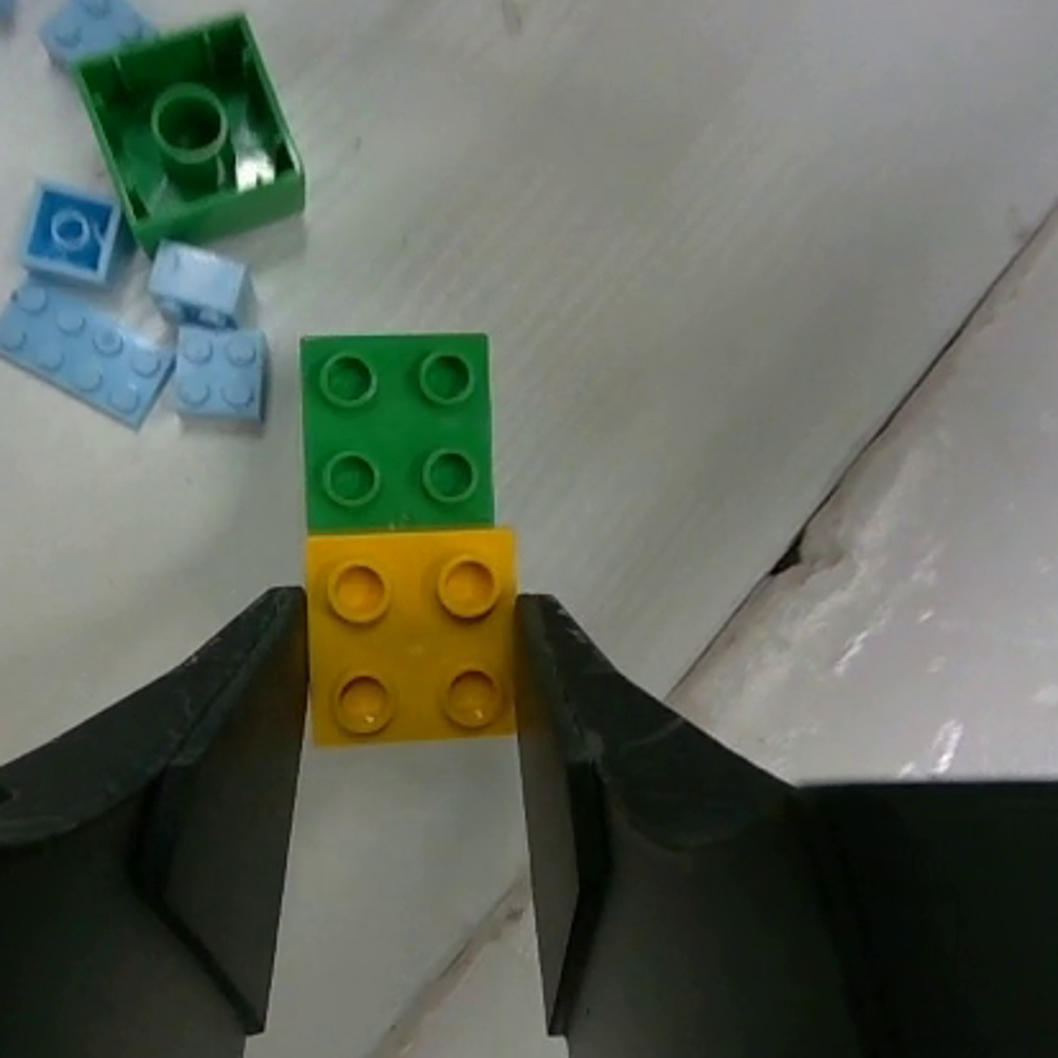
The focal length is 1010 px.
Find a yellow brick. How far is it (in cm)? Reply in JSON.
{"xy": [406, 605], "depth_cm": 14.9}
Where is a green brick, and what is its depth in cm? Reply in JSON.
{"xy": [395, 403], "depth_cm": 16.1}
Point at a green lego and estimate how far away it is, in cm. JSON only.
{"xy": [185, 113], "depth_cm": 17.7}
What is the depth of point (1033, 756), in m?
0.212
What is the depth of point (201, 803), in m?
0.084
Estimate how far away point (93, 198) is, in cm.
18.0
